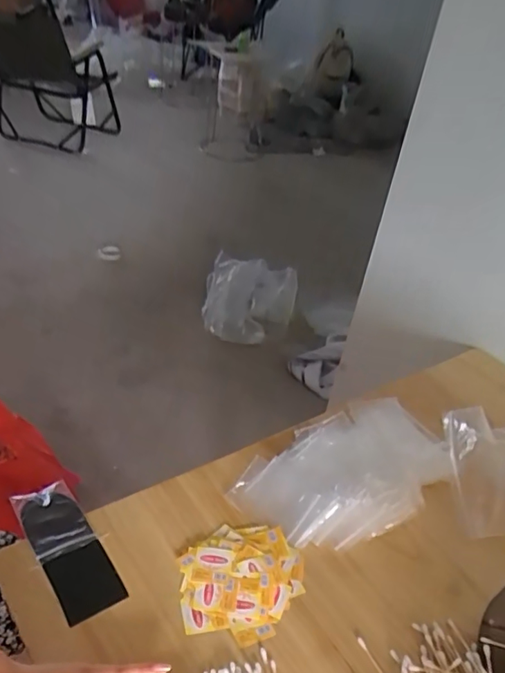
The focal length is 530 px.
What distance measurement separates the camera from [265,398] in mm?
1543

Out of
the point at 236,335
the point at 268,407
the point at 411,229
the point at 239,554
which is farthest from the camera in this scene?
the point at 236,335

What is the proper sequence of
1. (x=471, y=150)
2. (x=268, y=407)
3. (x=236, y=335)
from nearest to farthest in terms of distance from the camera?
1. (x=471, y=150)
2. (x=268, y=407)
3. (x=236, y=335)

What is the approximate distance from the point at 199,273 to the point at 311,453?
1485 mm

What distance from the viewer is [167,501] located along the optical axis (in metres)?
0.582

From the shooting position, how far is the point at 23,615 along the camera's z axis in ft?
1.457

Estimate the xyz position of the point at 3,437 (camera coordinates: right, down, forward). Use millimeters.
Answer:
(-481, 197, 991)

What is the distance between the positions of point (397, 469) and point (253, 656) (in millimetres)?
268

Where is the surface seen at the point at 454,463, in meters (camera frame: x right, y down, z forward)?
(0.241, 0.156, 0.632)

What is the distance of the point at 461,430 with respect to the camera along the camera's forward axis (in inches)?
25.81

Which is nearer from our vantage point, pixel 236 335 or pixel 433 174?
pixel 433 174

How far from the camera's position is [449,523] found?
1.888 feet

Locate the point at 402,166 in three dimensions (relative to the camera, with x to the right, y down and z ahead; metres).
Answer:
(0.192, -0.199, 0.806)

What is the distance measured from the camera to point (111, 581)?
1.586 ft

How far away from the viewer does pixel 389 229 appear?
0.887 meters

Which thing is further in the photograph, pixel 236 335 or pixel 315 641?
pixel 236 335

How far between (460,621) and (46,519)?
444 mm

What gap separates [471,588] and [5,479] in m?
0.795

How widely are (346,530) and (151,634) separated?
23.4 centimetres

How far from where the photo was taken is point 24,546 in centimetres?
50.4

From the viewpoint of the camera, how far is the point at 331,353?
1.625 m

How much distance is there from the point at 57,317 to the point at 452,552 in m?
1.611

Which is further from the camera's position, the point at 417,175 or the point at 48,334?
the point at 48,334
